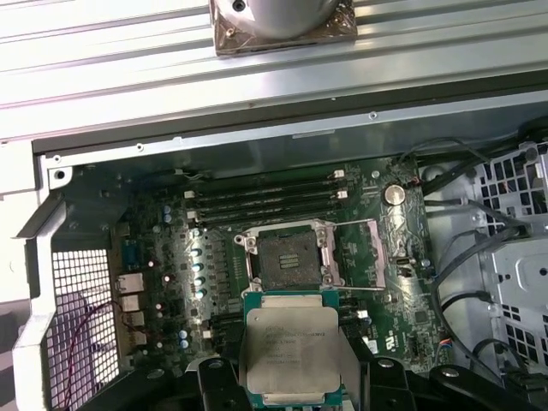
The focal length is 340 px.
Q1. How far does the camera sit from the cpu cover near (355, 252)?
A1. 339 mm from the camera.

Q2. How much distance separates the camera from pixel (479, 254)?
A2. The camera is 347 mm from pixel (479, 254).

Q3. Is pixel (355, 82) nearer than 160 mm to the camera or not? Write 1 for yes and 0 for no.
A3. 0

